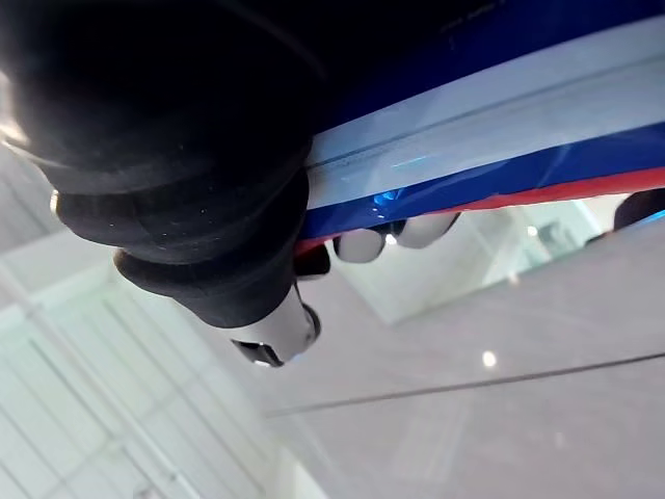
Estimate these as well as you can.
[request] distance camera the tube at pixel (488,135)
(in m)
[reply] 0.069 metres
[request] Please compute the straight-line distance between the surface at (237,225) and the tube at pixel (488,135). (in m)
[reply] 0.058 metres
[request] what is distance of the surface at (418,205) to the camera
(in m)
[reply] 0.082 metres
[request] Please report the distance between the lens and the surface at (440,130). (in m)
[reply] 0.071 metres
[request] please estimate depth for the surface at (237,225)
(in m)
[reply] 0.066 metres
